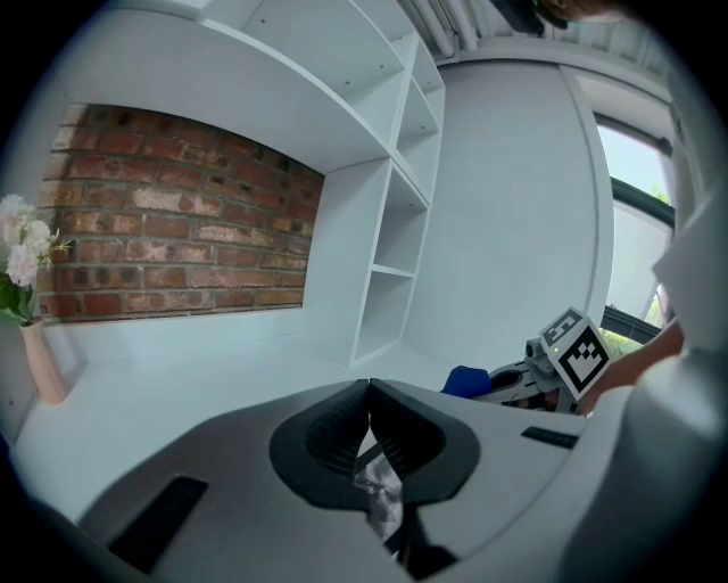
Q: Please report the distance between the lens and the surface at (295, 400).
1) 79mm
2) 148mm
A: 1
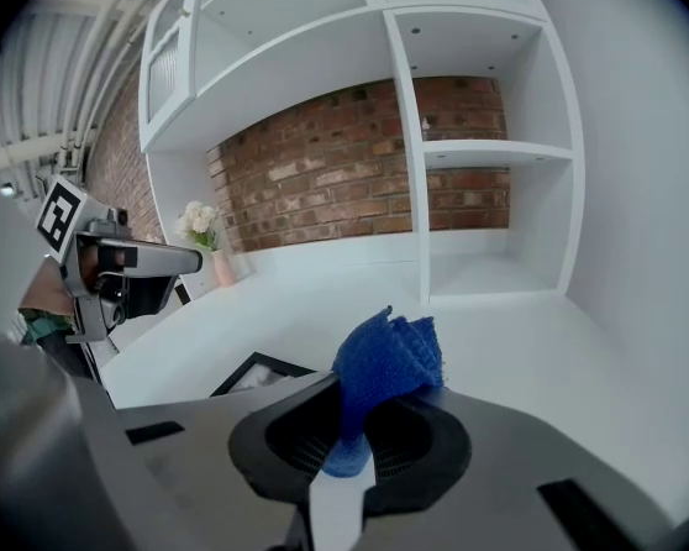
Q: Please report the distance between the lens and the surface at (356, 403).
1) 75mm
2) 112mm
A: 1
